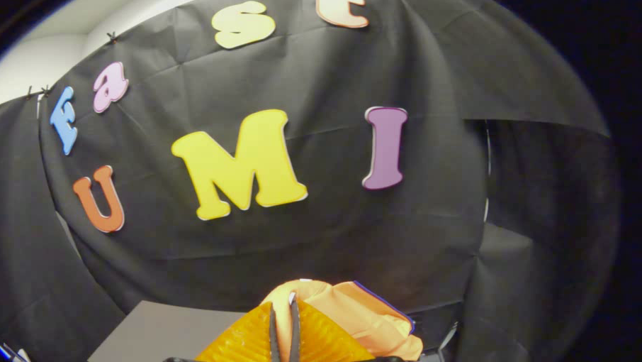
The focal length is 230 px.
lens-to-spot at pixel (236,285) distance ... 727 millimetres.
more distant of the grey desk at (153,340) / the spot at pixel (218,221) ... The spot at pixel (218,221).
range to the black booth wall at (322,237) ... 716 millimetres.
